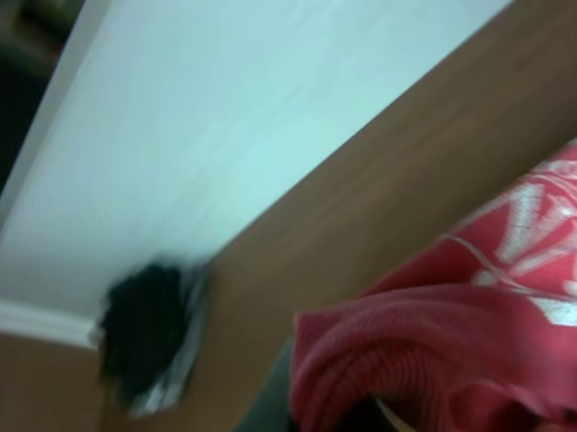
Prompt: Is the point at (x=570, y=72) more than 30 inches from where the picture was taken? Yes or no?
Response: No.

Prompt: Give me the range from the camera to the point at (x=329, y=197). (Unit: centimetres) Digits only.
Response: 60.4

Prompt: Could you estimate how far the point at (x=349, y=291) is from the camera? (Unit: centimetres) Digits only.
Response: 49.3

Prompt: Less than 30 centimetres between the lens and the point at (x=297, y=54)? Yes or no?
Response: No.

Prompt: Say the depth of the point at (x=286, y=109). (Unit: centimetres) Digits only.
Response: 58.5

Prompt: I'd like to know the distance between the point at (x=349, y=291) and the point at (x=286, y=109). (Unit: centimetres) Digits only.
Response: 28.2

